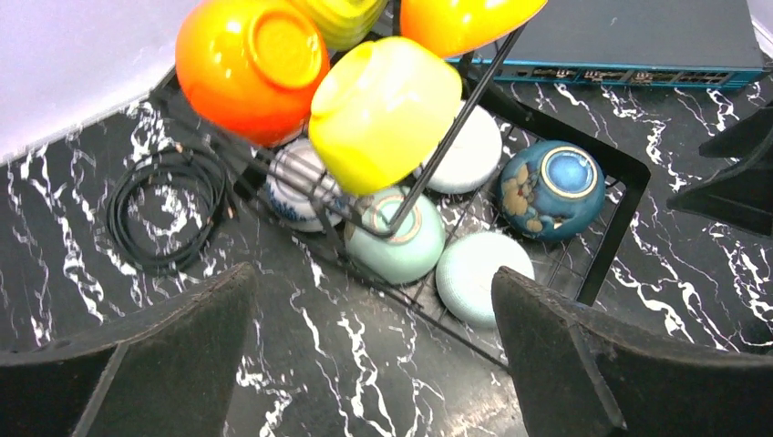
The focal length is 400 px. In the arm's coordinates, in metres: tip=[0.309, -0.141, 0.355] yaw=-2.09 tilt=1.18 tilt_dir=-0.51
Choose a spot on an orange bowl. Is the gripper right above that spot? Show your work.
Orange bowl: at (251, 52)
Spot straight below the gripper: (379, 322)
Error right in the picture ≈ -0.078 m
Error up in the picture ≈ 0.144 m
Picture right, in the arm's axes = (cos(yaw), sin(yaw)) = (cos(-2.09), sin(-2.09)) = (-0.496, -0.868)
Picture up, in the arm's axes = (-sin(yaw), cos(yaw)) = (0.868, -0.496)
Move = error right × picture right + error up × picture up = -0.078 × (-0.496, -0.868) + 0.144 × (0.868, -0.496) = (0.164, -0.004) m
Goal = tip + move = (0.309, -0.141) + (0.164, -0.004) = (0.473, -0.145) m
Distance to move = √(0.164² + (-0.004)²) = 0.164 m
Lined up (within 0.02 m)? 0.164 ≥ 0.02, so no
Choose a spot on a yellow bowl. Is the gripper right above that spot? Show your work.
Yellow bowl: at (385, 102)
Spot straight below the gripper: (379, 322)
Error right in the picture ≈ 0.005 m
Error up in the picture ≈ 0.106 m
Picture right, in the arm's axes = (cos(yaw), sin(yaw)) = (cos(-2.09), sin(-2.09)) = (-0.496, -0.868)
Picture up, in the arm's axes = (-sin(yaw), cos(yaw)) = (0.868, -0.496)
Move = error right × picture right + error up × picture up = 0.005 × (-0.496, -0.868) + 0.106 × (0.868, -0.496) = (0.090, -0.057) m
Goal = tip + move = (0.309, -0.141) + (0.090, -0.057) = (0.399, -0.198) m
Distance to move = √(0.090² + (-0.057)²) = 0.107 m
Lined up (within 0.02 m)? 0.107 ≥ 0.02, so no
